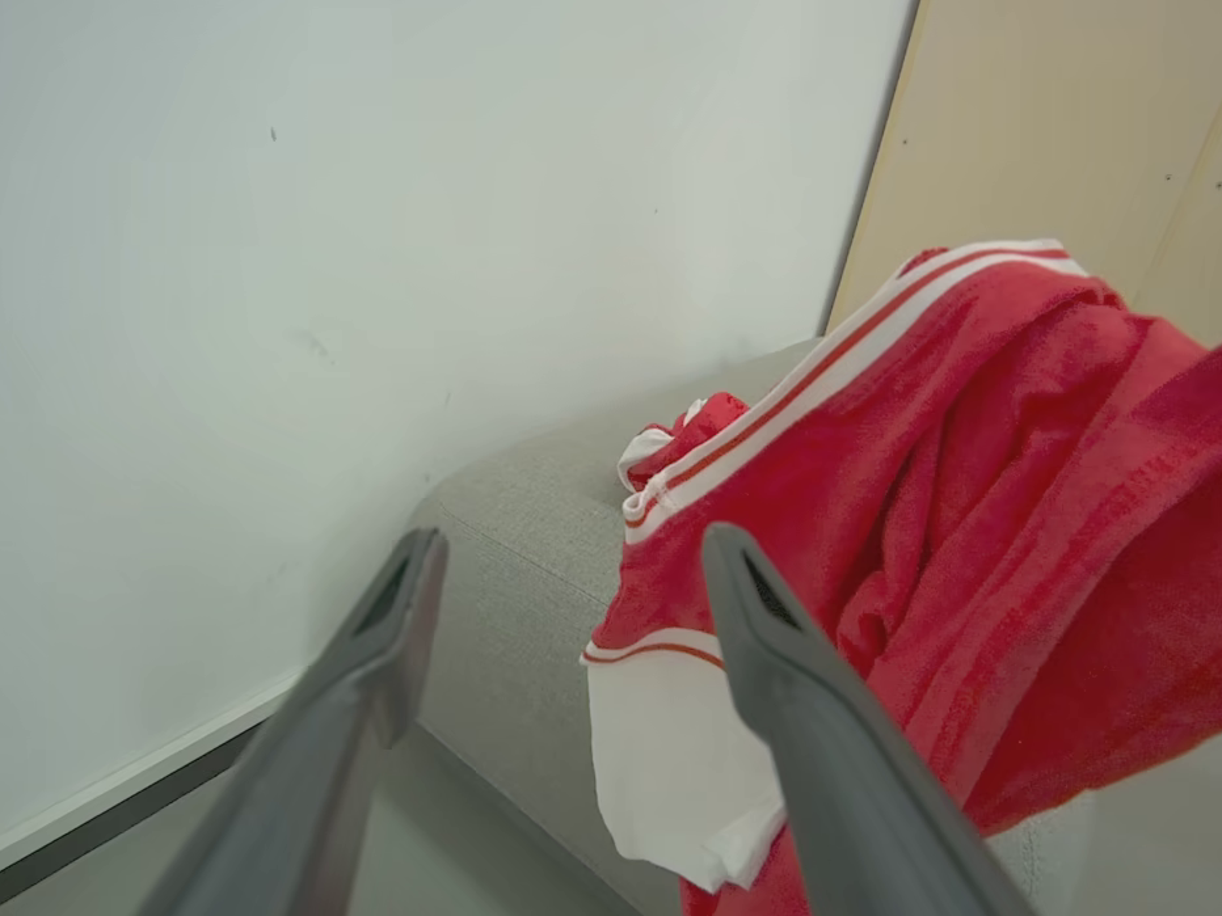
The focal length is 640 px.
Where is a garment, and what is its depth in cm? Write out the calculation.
Position in the image: (1006, 503)
Edges: (869, 303), (1103, 784)
Size in pixels = √((1103 - 869)² + (784 - 303)²) = 535 px
Real size ≈ 14.0 cm
Depth = focal length × real size / size in pixels = 640 × 14.0 / 535 = 16.7 cm
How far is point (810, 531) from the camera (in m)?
0.21
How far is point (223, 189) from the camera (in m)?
0.46
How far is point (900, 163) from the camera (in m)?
1.25
